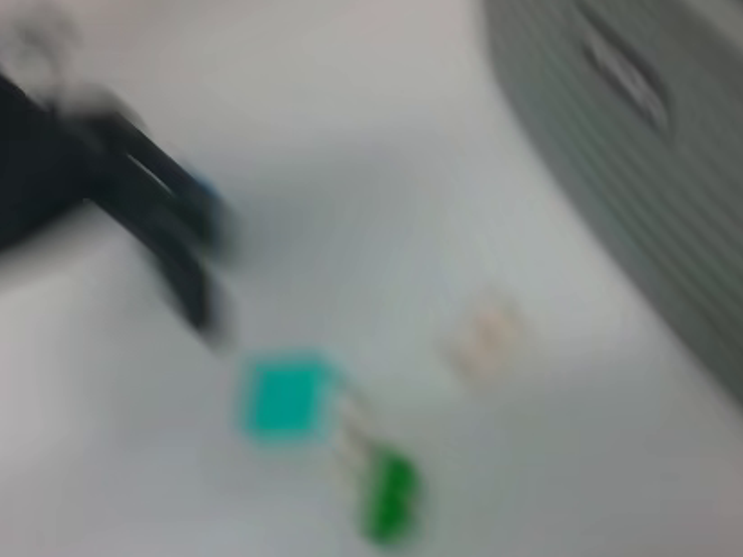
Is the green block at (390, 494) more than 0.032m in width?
No
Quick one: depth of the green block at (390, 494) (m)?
0.369m, roughly.
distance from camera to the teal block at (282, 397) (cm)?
I'd estimate 39.9cm.
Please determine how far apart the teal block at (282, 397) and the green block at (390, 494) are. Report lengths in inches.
Close to 2.3in.
